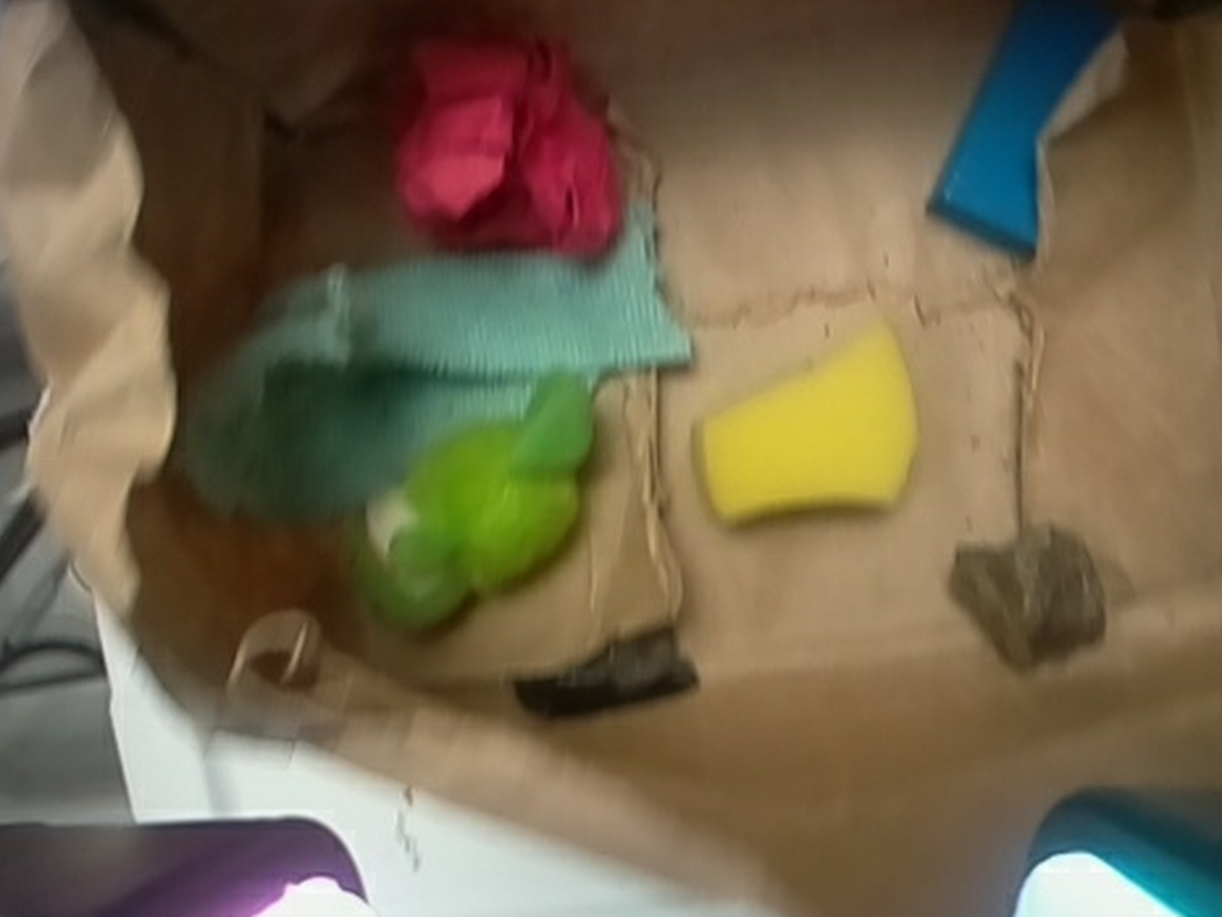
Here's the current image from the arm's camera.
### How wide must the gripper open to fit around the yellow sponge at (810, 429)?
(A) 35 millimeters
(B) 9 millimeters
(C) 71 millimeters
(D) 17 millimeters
(A)

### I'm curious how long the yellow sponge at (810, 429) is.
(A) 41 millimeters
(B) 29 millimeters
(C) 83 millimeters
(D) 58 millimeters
(D)

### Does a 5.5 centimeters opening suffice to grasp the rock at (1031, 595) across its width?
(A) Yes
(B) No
(A)

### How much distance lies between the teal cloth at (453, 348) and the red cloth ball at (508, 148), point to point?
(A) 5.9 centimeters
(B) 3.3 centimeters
(A)

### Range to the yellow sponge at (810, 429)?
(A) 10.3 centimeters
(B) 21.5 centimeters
(B)

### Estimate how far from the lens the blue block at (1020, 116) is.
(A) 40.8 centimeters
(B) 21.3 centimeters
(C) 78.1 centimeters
(B)

